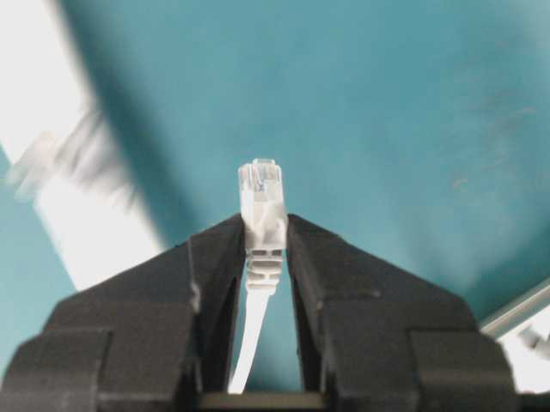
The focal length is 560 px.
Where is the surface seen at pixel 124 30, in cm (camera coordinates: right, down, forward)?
(-6.9, -8.8, 26.3)

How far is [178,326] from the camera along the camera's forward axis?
7.7 cm

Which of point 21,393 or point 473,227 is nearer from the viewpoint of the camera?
point 21,393

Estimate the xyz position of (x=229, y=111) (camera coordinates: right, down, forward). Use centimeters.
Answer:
(-2.0, -5.1, 27.3)

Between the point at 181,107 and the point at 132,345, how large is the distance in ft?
0.69

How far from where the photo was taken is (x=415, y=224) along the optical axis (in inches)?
11.45

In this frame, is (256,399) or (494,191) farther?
(494,191)

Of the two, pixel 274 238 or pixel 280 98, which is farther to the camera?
pixel 280 98

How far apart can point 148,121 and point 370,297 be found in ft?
0.66

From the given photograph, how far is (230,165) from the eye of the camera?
27.4 centimetres

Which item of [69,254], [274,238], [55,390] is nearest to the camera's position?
[55,390]

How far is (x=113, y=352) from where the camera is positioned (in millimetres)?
72

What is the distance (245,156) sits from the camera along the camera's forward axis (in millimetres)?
275

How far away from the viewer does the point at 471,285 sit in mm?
296

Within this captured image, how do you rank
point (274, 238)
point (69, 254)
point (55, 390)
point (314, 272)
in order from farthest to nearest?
point (69, 254)
point (274, 238)
point (314, 272)
point (55, 390)

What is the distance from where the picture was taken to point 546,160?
29.0 centimetres

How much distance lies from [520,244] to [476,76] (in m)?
0.09

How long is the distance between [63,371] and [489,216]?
267 millimetres

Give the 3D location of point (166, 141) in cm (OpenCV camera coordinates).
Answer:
(-5.0, -3.6, 26.8)

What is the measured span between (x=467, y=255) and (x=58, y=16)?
0.772ft

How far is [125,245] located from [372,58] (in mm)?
154

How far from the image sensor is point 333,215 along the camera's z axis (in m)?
0.28

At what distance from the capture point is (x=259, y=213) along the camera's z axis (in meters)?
0.15
